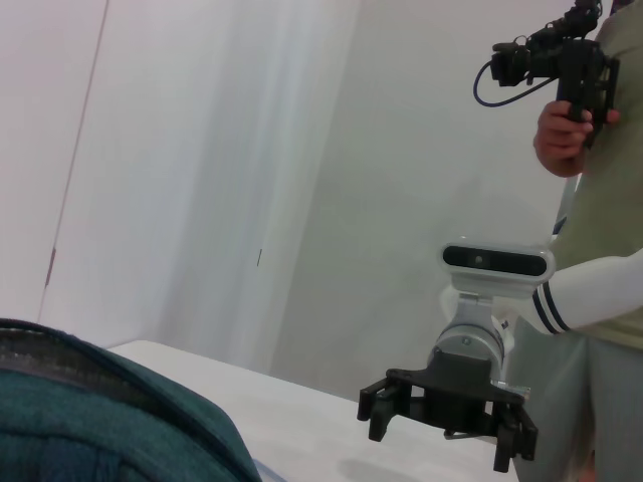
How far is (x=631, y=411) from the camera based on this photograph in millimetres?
874

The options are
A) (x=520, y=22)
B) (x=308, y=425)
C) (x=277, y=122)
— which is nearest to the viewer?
(x=308, y=425)

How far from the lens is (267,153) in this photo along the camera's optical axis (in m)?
1.240

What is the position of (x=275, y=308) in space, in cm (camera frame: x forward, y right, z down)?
(158.4, -10.2, 16.9)

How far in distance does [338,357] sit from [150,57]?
3.594ft

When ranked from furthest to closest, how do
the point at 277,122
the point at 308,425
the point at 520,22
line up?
the point at 520,22
the point at 277,122
the point at 308,425

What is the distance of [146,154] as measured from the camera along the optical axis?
803 mm

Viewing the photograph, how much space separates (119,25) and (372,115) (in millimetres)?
1058

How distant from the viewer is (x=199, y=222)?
1013 millimetres

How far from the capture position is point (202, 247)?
1048 mm

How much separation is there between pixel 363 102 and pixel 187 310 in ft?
2.840

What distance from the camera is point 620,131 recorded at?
872mm

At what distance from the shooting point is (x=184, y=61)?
32.97 inches

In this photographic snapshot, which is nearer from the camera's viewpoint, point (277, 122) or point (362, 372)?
point (277, 122)

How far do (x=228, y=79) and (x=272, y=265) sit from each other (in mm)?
572

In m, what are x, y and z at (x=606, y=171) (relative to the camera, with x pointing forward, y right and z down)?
(0.894, 0.421, -0.105)

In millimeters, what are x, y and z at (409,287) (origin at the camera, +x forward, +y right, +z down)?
(1664, 257, 120)

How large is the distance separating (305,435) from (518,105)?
1.230 meters

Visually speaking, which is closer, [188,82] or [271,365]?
[188,82]

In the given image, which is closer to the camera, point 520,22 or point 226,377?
point 226,377

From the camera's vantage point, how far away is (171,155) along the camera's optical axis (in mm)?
868

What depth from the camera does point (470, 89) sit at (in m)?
1.661

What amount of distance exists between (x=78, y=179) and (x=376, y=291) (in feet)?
3.576
